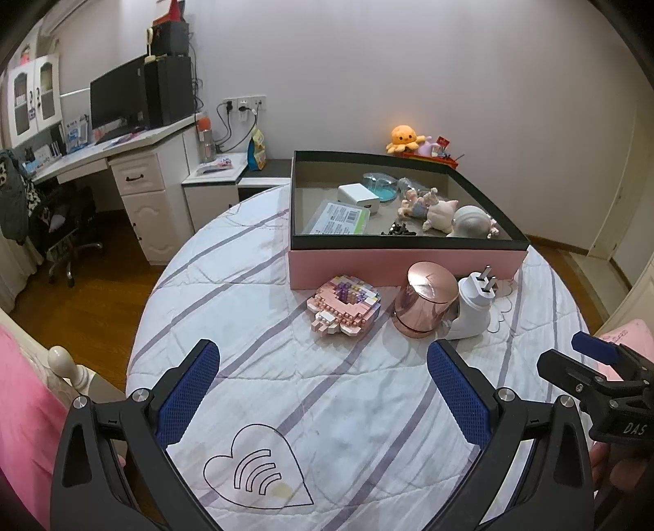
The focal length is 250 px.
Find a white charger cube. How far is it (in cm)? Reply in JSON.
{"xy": [359, 196], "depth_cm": 32.2}
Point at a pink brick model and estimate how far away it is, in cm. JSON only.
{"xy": [346, 304], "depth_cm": 19.5}
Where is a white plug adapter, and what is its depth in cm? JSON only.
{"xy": [474, 304], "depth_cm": 17.9}
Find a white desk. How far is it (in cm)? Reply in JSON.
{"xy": [135, 163], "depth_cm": 80.9}
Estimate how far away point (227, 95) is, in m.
1.089
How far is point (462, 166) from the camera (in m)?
1.341
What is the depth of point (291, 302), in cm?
22.1
